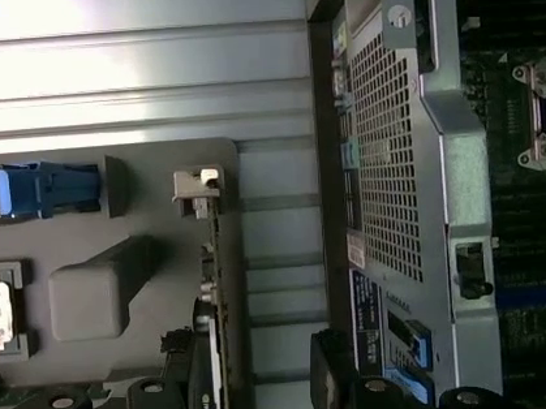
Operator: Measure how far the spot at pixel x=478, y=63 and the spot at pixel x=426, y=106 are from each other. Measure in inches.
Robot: around 6.7 inches
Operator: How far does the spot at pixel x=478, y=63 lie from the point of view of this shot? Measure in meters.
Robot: around 0.336 meters
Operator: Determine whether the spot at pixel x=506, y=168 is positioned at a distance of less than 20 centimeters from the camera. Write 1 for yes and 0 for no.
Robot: 0
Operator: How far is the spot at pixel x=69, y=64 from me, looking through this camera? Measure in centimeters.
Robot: around 33.5 centimeters
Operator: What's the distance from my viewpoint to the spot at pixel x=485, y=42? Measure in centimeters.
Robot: around 33.5 centimeters
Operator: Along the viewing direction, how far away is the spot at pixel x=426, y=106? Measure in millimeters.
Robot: around 194 millimeters
